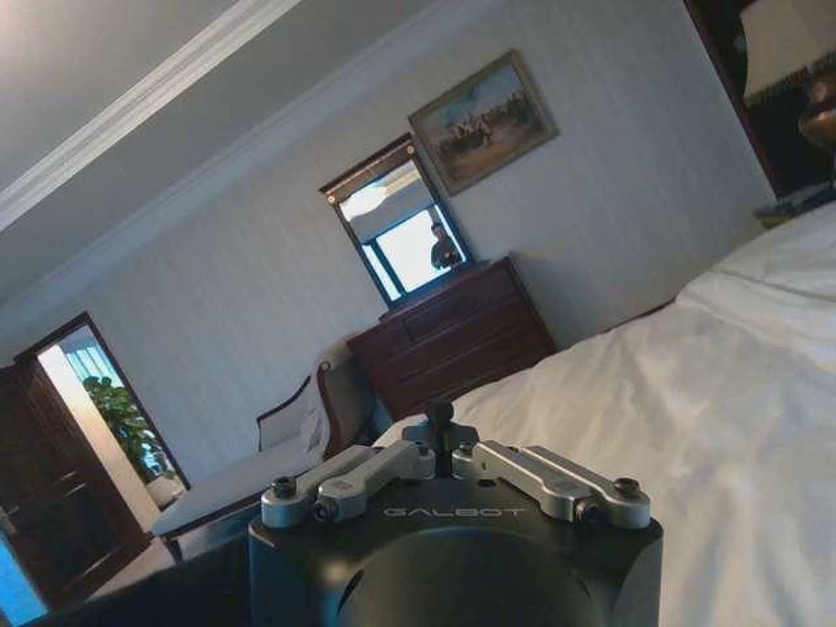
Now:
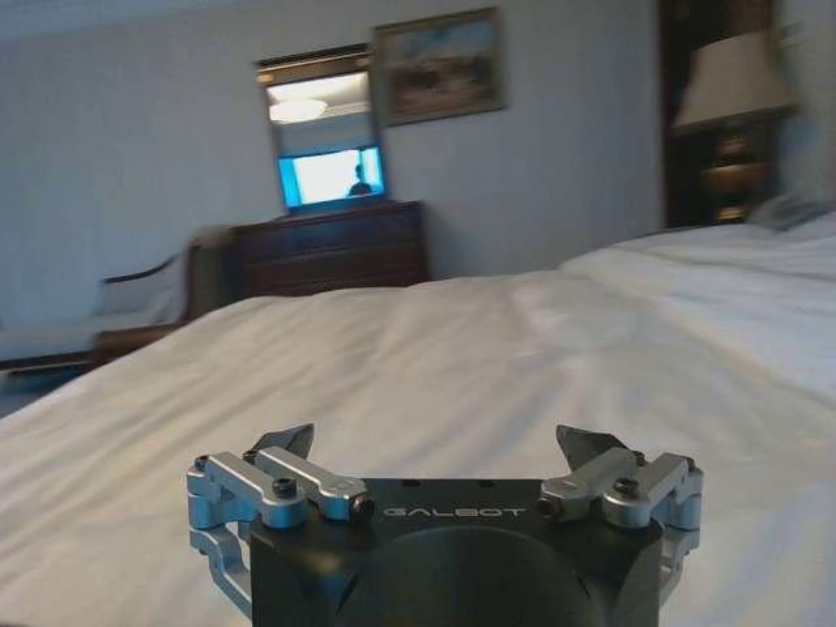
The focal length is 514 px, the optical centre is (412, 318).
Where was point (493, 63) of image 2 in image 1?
[528, 100]
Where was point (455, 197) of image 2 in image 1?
[539, 236]
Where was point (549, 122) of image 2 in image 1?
[605, 129]
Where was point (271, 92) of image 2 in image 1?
[342, 206]
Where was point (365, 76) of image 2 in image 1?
[414, 162]
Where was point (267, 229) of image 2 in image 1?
[378, 332]
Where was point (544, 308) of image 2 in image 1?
[677, 389]
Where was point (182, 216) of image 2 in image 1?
[302, 341]
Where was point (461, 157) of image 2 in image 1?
[531, 196]
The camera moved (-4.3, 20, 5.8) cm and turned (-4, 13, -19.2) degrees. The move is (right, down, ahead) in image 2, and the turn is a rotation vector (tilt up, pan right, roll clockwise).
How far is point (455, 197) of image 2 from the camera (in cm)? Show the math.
Same point in image 1: (539, 236)
Lens distortion: small
Corrected for the turn = (539, 236) rotated by (4, -13, 19.2) degrees = (448, 229)
Parallax in y = 229 - 197 = 32 px
Pixels from centre = 229 - 318 = -89 px
Depth = (focal length · move down - pixels from centre · move ahead) / parallax = (514 · 20 - (-89) · 5.8) / 32 = (10280 - (-516.2)) / 32 = 10796.2 / 32 = 337.4 cm
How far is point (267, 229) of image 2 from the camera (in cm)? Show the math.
Same point in image 1: (378, 332)
Lens distortion: small
Corrected for the turn = (378, 332) rotated by (4, -13, 19.2) degrees = (262, 264)
Parallax in y = 264 - 229 = 35 px
Pixels from centre = 264 - 318 = -54 px
Depth = (focal length · move down - pixels from centre · move ahead) / parallax = (514 · 20 - (-54) · 5.8) / 35 = (10280 - (-313.2)) / 35 = 10593.2 / 35 = 302.7 cm
